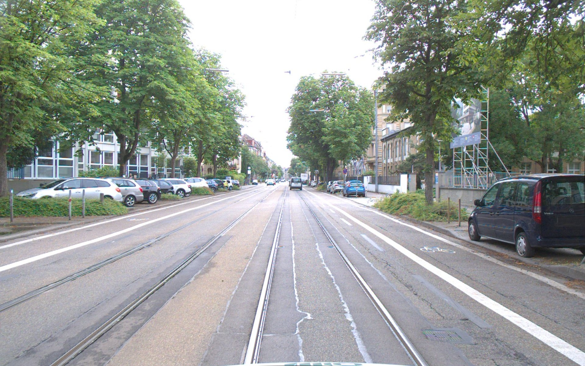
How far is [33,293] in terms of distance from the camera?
6.56 meters

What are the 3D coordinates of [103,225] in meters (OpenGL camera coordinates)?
(-6.58, -1.47, -16.73)

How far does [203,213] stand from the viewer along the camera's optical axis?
2234cm

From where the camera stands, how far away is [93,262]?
9.20 metres

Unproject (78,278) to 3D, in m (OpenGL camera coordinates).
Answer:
(-3.42, -1.47, -7.70)

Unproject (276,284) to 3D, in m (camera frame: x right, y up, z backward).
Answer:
(-0.32, -1.49, -7.40)

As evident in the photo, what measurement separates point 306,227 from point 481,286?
8588mm

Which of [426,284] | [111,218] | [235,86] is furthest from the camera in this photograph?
[235,86]

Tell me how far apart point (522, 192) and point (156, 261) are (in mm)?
8303

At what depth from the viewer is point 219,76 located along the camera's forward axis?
183 ft

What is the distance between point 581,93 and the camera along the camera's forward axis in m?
10.8

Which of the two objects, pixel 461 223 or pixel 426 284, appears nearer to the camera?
pixel 426 284

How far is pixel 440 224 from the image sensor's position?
1754 centimetres

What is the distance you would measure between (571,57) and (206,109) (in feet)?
121

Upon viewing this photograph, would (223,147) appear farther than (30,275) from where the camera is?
Yes

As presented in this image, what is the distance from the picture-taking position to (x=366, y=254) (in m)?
10.4

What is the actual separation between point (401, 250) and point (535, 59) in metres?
6.41

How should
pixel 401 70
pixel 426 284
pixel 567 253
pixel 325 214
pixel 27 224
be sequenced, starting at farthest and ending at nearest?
pixel 401 70, pixel 325 214, pixel 27 224, pixel 567 253, pixel 426 284

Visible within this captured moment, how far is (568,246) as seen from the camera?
35.4 ft

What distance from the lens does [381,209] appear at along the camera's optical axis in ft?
89.1

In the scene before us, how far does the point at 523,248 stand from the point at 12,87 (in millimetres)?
17678

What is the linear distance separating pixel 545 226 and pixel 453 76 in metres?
11.0

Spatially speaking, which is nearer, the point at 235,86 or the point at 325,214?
the point at 325,214
